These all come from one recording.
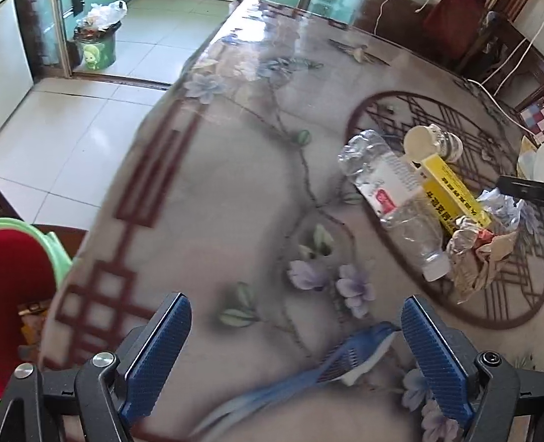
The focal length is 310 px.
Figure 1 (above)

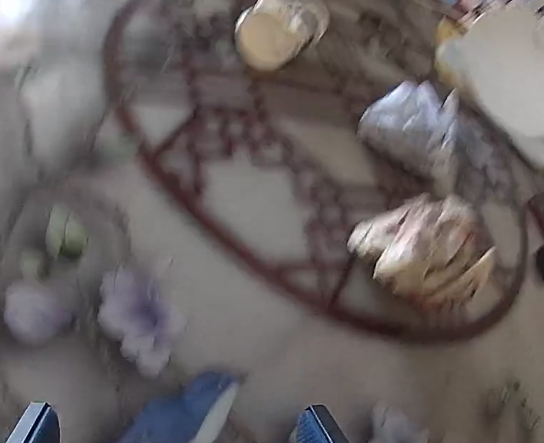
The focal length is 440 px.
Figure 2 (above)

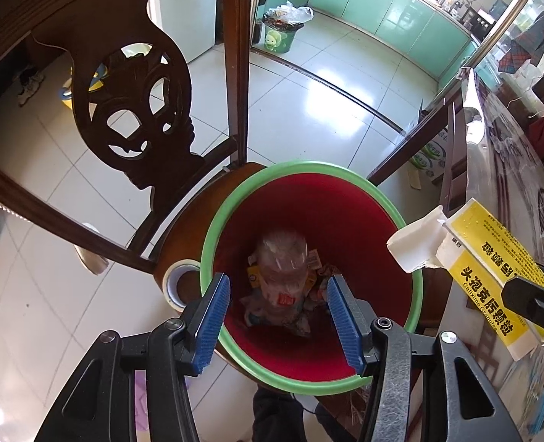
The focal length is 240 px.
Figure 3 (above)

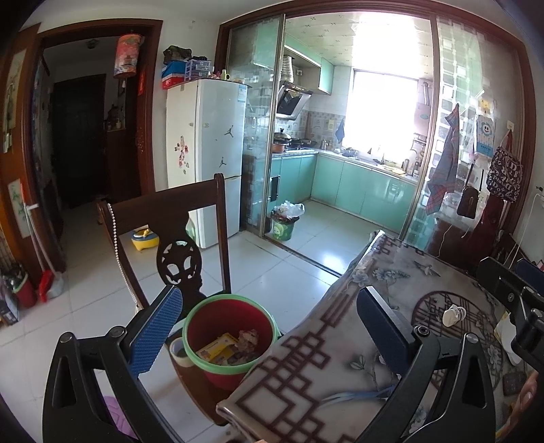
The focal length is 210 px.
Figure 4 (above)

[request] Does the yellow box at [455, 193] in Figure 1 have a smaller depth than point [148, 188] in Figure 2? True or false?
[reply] false
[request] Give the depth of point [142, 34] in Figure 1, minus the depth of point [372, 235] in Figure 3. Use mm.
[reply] 1355
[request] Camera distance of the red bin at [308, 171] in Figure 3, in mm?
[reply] 253
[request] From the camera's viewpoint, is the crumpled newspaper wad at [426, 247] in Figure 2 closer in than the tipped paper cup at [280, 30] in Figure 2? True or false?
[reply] true
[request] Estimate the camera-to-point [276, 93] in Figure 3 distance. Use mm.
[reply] 1177
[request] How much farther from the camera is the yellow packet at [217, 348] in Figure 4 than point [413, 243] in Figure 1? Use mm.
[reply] 220
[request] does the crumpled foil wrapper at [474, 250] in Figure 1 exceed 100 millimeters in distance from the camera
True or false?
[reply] true
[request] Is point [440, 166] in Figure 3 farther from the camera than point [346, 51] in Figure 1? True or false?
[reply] true
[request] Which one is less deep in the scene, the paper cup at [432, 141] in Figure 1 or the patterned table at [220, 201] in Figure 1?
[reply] patterned table
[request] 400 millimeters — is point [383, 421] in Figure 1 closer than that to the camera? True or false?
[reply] true
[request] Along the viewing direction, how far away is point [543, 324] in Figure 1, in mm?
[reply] 295
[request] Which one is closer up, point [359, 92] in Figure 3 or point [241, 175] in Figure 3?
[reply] point [241, 175] in Figure 3
